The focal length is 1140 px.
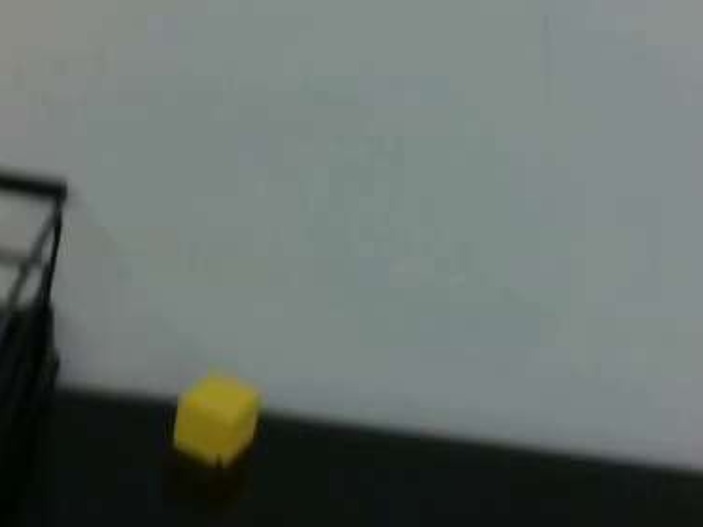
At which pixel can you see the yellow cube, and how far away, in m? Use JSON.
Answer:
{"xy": [212, 420], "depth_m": 0.660}

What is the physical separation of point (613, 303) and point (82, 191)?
0.332 metres

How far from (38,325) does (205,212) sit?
123mm

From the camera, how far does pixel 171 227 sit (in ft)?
2.256

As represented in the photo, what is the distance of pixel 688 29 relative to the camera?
621mm

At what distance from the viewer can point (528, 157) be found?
26.04 inches

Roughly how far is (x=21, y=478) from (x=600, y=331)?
36.0cm

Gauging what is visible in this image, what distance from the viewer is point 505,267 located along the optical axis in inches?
27.65

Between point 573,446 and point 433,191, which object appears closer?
point 433,191

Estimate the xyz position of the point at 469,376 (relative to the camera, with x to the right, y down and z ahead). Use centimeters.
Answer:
(7.7, 7.4, 74.8)

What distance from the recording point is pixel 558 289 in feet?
2.337

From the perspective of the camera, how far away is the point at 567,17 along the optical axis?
615 millimetres

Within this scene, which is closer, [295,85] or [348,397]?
[295,85]

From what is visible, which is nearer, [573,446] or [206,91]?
[206,91]

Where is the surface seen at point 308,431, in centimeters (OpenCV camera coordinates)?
(-2.6, 10.4, 71.1)

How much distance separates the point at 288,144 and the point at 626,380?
0.909 ft

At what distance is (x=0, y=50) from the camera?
626 millimetres

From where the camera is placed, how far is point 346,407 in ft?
2.492
